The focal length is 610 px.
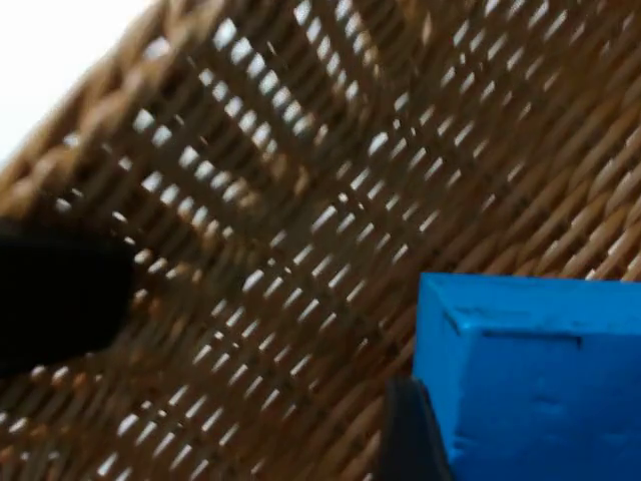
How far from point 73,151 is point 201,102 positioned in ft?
0.085

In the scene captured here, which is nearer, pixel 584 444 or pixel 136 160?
pixel 584 444

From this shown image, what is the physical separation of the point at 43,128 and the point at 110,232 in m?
0.023

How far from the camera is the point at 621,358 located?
0.088 meters

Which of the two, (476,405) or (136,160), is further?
(136,160)

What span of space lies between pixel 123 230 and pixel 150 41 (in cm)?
3.7

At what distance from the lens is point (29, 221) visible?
106 mm

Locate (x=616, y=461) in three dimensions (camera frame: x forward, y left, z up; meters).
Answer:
(0.089, -0.043, -0.029)

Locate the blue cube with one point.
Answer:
(537, 376)

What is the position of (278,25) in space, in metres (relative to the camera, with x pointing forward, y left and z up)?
(0.122, 0.008, 0.046)

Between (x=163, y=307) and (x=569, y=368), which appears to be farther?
(x=163, y=307)

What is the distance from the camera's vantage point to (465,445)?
0.091 m

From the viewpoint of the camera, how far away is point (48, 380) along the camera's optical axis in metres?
0.132

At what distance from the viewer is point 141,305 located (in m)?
0.137

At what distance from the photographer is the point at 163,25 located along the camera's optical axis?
11.1 cm

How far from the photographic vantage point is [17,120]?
1.010ft

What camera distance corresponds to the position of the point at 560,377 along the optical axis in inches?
3.50

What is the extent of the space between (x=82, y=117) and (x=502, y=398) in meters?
0.084
